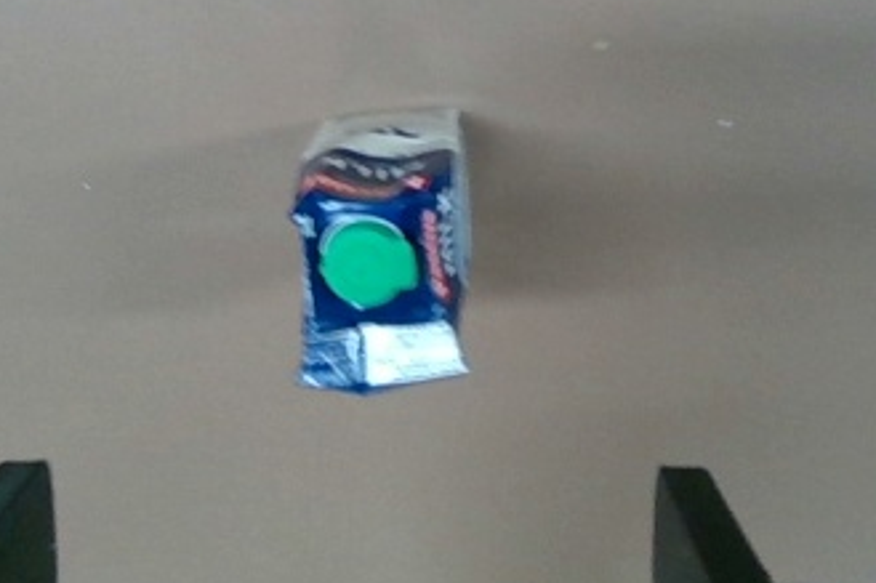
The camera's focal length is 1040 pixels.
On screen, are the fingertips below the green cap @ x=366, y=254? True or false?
True
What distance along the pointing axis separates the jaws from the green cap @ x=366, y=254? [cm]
22.7
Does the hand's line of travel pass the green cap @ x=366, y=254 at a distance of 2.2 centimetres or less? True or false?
True
